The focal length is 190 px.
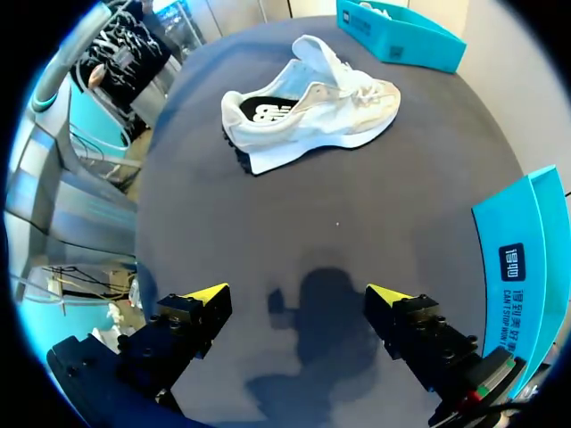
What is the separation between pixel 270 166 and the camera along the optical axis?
0.266m

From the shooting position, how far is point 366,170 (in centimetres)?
25.7

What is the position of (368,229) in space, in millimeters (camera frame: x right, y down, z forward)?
(94, 14, 237)

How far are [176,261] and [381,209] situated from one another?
33.4 cm

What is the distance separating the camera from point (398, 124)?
269 millimetres

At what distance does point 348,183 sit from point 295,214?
87 mm

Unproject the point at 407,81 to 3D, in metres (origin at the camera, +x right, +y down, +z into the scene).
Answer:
(0.256, -0.324, 0.295)

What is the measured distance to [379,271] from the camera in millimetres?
223

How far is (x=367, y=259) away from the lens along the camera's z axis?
0.229 m

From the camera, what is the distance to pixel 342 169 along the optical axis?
0.262 metres

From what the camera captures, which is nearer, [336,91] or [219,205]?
[336,91]

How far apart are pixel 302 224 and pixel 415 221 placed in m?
0.161

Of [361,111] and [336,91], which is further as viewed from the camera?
[361,111]

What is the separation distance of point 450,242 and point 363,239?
145mm

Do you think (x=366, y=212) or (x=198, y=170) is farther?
(x=198, y=170)

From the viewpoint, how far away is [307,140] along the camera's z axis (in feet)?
0.790

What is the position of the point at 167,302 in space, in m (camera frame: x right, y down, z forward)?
(-0.058, 0.037, 0.063)

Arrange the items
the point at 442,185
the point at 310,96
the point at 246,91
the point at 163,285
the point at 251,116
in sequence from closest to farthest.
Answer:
1. the point at 310,96
2. the point at 251,116
3. the point at 442,185
4. the point at 163,285
5. the point at 246,91

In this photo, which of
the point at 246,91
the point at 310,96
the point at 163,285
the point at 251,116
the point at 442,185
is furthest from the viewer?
the point at 246,91

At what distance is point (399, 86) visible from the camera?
292 millimetres

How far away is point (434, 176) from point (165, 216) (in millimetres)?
474

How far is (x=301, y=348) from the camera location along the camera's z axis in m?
0.211

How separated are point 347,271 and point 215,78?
1.857 feet
